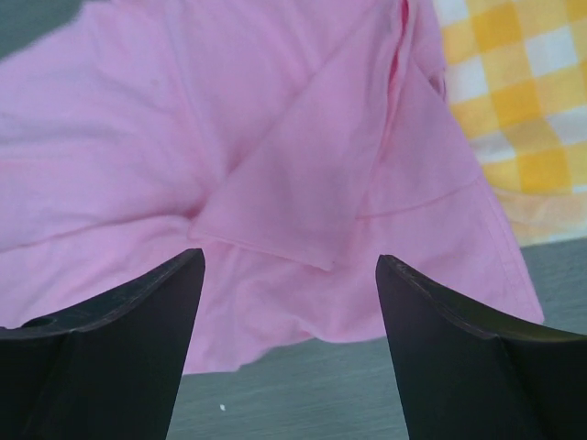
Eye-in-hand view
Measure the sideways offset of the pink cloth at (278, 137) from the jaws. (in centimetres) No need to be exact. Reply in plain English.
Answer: I'd say 1 cm to the left.
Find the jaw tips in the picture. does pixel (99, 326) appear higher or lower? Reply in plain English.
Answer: In the picture, pixel (99, 326) appears lower than the jaw tips.
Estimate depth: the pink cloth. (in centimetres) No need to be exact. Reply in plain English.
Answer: It's 26 cm away.
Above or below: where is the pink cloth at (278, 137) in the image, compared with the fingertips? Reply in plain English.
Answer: The pink cloth at (278, 137) appears above the fingertips in the image.
